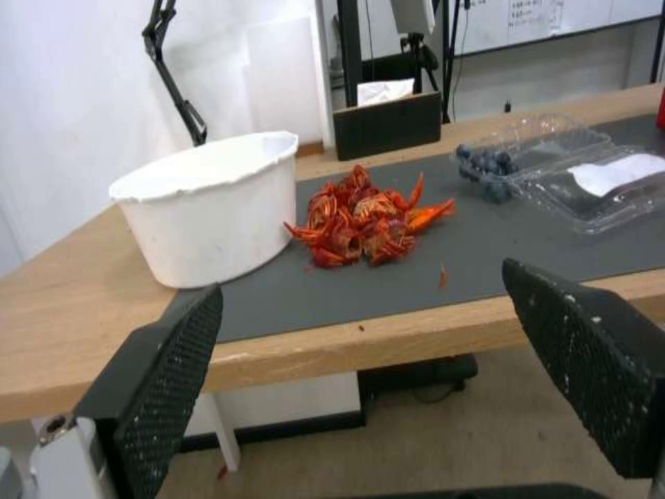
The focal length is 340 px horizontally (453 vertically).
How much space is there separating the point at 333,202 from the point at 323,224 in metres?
0.03

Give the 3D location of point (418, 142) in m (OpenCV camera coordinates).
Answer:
(0.189, -0.184, 0.732)

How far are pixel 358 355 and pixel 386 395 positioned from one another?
3.531 ft

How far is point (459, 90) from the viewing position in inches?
111.89

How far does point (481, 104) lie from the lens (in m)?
2.88

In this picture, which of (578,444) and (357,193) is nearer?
(357,193)

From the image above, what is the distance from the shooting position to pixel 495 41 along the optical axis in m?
2.43

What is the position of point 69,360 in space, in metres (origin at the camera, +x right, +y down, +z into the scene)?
(-0.253, 0.076, 0.321)

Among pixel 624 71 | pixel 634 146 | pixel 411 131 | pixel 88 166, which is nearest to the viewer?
pixel 634 146

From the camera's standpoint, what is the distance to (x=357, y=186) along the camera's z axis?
0.52 metres

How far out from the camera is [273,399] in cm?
118.0

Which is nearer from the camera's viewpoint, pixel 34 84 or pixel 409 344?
pixel 409 344

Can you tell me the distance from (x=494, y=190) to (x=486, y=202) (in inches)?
0.69

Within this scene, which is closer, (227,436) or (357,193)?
(357,193)

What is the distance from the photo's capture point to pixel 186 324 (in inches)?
3.70

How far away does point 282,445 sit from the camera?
1194 mm

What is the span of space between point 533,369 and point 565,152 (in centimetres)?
98.5

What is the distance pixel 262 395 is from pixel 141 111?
75.9 centimetres

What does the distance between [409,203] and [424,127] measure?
0.35 m

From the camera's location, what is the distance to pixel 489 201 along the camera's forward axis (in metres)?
0.44

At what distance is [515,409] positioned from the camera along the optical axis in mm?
1147

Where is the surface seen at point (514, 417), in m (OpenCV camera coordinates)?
(0.614, 0.410, 1.125)

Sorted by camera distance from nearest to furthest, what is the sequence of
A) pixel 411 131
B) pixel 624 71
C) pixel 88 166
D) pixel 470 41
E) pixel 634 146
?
1. pixel 634 146
2. pixel 411 131
3. pixel 88 166
4. pixel 470 41
5. pixel 624 71
